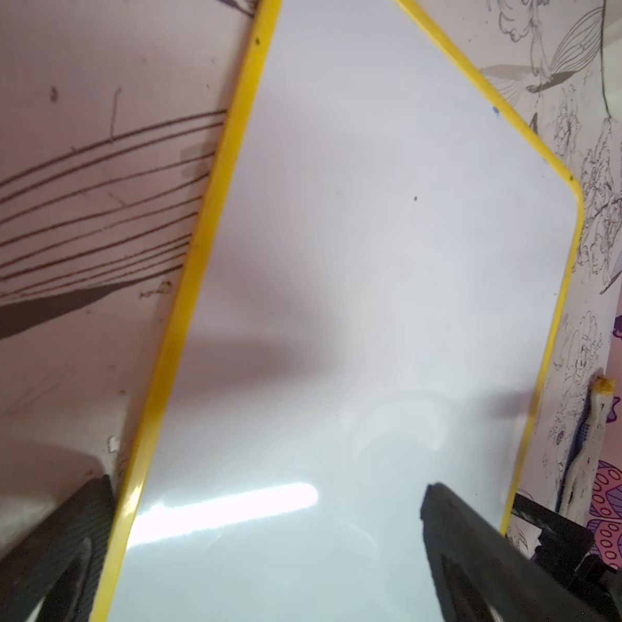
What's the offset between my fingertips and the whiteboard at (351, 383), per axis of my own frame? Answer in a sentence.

The whiteboard is 3.2 cm right, 0.1 cm up and 4.6 cm forward.

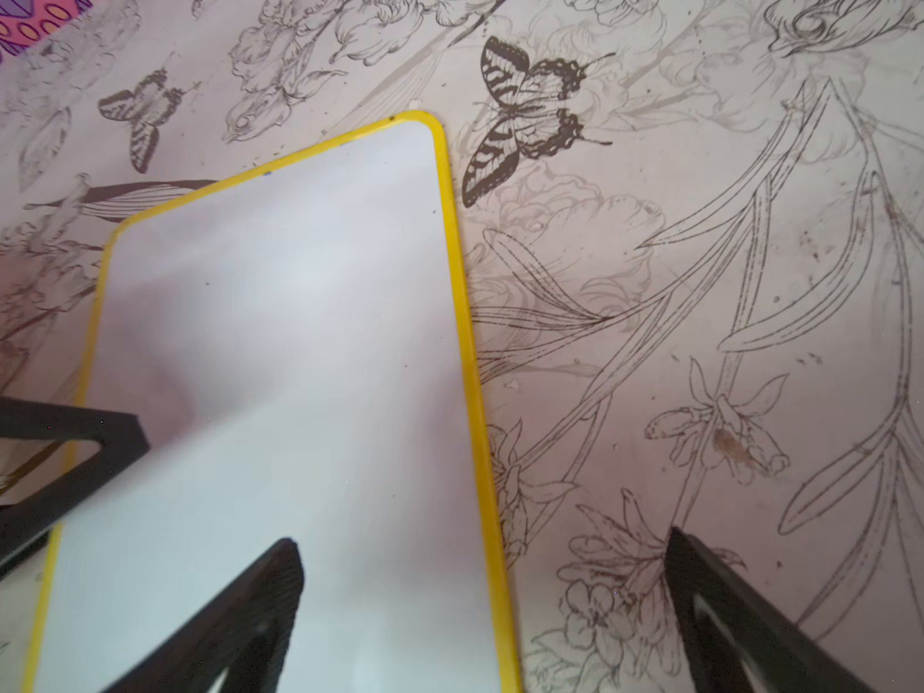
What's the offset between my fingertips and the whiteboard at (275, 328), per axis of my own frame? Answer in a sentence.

The whiteboard is 10.0 cm left, 1.0 cm up and 10.4 cm forward.

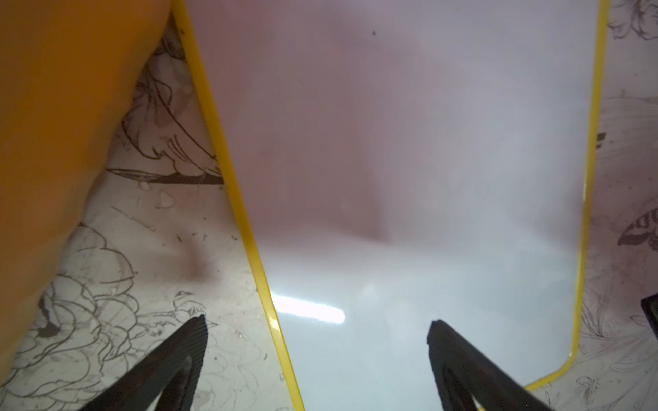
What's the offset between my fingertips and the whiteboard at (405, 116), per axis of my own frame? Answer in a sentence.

The whiteboard is 4.4 cm right, 7.1 cm up and 5.9 cm forward.

